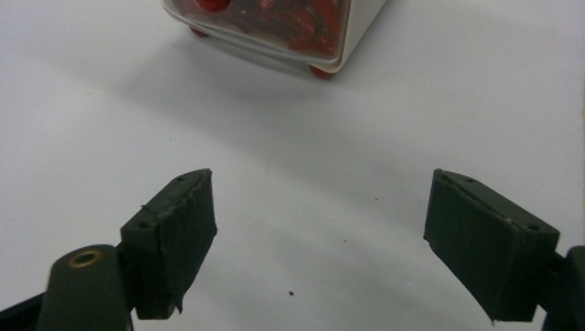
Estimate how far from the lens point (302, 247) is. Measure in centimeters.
13.1 cm.
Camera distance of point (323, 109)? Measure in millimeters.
172 mm.
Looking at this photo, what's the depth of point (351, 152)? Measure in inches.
6.2 in.
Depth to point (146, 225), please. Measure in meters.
0.064 m.
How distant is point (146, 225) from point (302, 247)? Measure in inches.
3.1 in.
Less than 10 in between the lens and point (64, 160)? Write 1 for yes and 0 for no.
1
